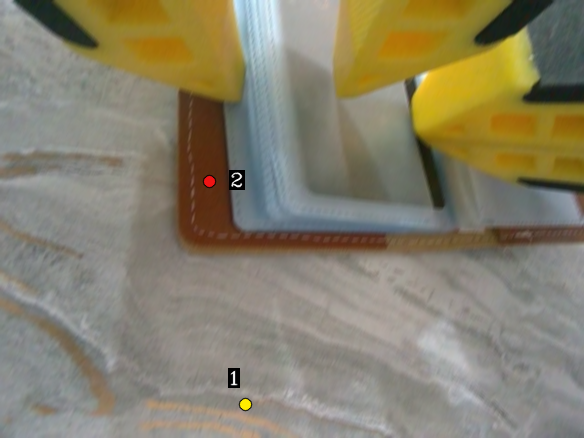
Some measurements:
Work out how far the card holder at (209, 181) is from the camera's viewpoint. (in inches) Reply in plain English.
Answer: It's about 3.3 in away.
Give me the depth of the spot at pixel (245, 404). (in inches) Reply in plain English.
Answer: I'd say 2.9 in.
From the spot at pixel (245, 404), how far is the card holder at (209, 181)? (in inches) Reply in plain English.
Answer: approx 2.0 in
